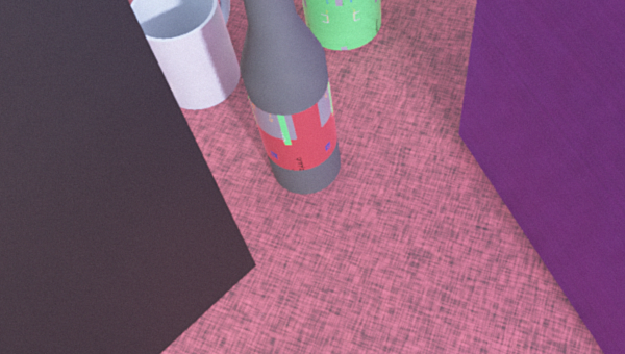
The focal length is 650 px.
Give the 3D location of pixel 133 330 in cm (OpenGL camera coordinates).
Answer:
(-10.2, -8.8, -37.3)

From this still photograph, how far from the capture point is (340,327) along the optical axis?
48.8 cm

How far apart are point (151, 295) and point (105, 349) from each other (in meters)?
0.039

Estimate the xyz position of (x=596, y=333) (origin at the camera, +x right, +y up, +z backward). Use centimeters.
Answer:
(19.8, -10.9, -45.6)

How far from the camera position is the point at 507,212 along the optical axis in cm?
51.8

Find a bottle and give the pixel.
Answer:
[284, 73]

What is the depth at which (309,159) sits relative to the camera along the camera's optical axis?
1.649 feet

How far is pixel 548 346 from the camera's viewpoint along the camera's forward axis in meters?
0.464

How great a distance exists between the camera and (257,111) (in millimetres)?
461

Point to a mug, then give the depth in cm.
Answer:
[198, 52], 54.6 cm

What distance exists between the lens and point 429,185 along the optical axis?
539mm

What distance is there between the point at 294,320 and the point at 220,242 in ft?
0.452

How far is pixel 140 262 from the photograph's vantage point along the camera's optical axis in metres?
0.335

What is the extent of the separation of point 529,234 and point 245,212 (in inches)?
9.00

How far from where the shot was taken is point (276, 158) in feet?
1.671
